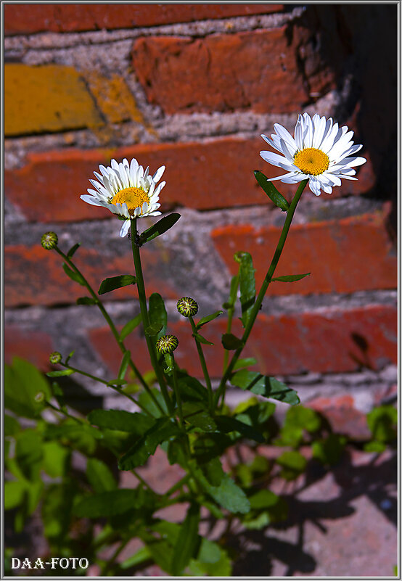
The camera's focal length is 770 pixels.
How far does the red brick at (181, 175) extend at its longest? (Unit: cm) Round it. Answer: about 27 centimetres
Can I get the width of the green leaf at (246, 284)? (Unit: cm) Round it. Answer: about 1 centimetre
